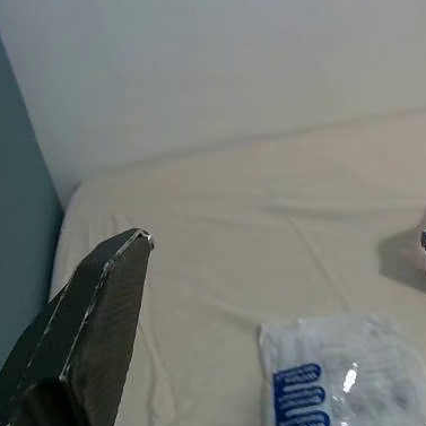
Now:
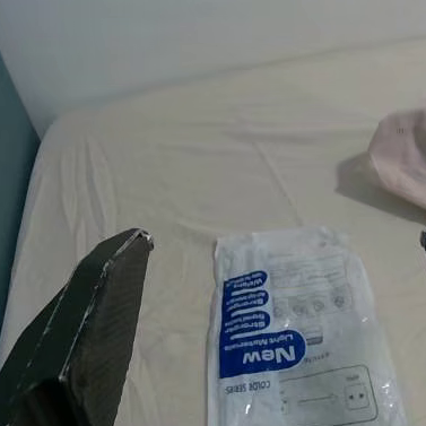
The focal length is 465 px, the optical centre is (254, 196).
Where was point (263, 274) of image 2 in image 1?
[317, 367]
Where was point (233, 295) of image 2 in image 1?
[285, 391]
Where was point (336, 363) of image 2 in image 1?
out of view
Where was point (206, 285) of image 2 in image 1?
[253, 377]
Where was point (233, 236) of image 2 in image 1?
[278, 322]
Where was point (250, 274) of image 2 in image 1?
[302, 366]
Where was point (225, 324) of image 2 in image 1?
[280, 425]
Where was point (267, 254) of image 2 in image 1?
[317, 344]
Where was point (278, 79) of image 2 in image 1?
[306, 150]
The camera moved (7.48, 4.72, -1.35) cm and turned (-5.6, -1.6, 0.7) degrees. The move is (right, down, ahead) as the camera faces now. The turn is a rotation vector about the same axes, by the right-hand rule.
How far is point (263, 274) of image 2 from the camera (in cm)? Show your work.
Match in image 1: (317, 367)
Lens distortion: small
Corrected for the turn = (317, 367) rotated by (5.6, 1.6, -0.7) degrees = (330, 317)
Shift in x = 330 − 263 = 67 px
Pixels from centre = 330 − 254 = 76 px
Depth = (focal length × move right − pixels from centre × move ahead) ÷ shift = (465 × 7.48 − 76 × (-1.35)) ÷ 67 = (3478.2 − (-102.6)) ÷ 67 = 3580.8 ÷ 67 = 53.4 cm
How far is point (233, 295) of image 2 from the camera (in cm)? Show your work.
Match in image 1: (285, 391)
Lens distortion: small
Corrected for the turn = (285, 391) rotated by (5.6, 1.6, -0.7) degrees = (299, 339)
Shift in x = 299 − 233 = 66 px
Pixels from centre = 299 − 254 = 45 px
Depth = (focal length × move right − pixels from centre × move ahead) ÷ shift = (465 × 7.48 − 45 × (-1.35)) ÷ 66 = (3478.2 − (-60.75)) ÷ 66 = 3538.95 ÷ 66 = 53.6 cm
